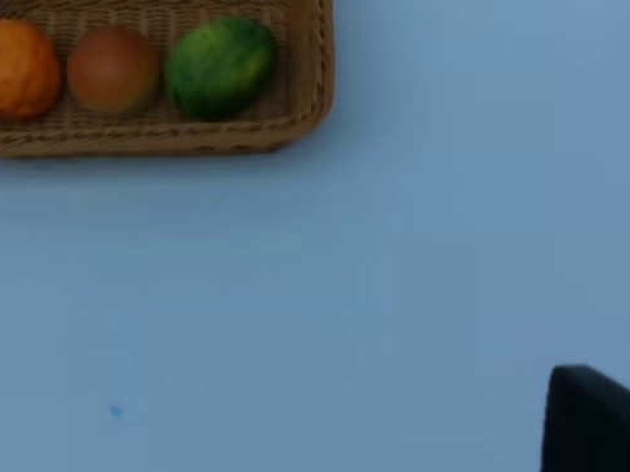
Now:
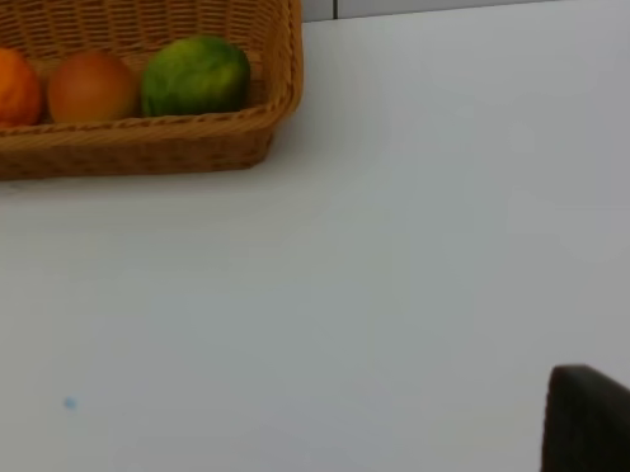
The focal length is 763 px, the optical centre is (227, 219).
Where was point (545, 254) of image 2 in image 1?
[567, 266]
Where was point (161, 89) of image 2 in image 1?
[187, 84]
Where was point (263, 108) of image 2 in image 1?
[294, 117]
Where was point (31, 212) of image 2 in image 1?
[60, 199]
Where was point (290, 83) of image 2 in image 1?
[320, 84]
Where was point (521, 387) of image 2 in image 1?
[534, 411]
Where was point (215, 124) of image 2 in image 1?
[245, 136]
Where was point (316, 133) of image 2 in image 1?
[344, 111]
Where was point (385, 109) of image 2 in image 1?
[415, 83]
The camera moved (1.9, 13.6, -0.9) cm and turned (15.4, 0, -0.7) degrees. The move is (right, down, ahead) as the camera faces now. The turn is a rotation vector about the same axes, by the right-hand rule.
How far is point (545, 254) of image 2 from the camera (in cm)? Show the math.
In image 1: (567, 266)
Lens distortion: small
Corrected for the turn = (567, 266) rotated by (-15.4, 0, 0.7) degrees = (584, 485)
Disparity in y = 485 - 254 = 231 px
Pixels from centre = 485 - 219 = 266 px
Depth = (focal length × move down - pixels from centre × move ahead) / disparity = (763 × 13.6 - 266 × (-0.9)) / 231 = (10376.8 - (-239.4)) / 231 = 10616.2 / 231 = 46.0 cm
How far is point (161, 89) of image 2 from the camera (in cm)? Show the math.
In image 1: (187, 84)
Lens distortion: small
Corrected for the turn = (187, 84) rotated by (-15.4, 0, 0.7) degrees = (188, 290)
Disparity in y = 290 - 89 = 201 px
Pixels from centre = 290 - 219 = 71 px
Depth = (focal length × move down - pixels from centre × move ahead) / disparity = (763 × 13.6 - 71 × (-0.9)) / 201 = (10376.8 - (-63.9)) / 201 = 10440.7 / 201 = 51.9 cm
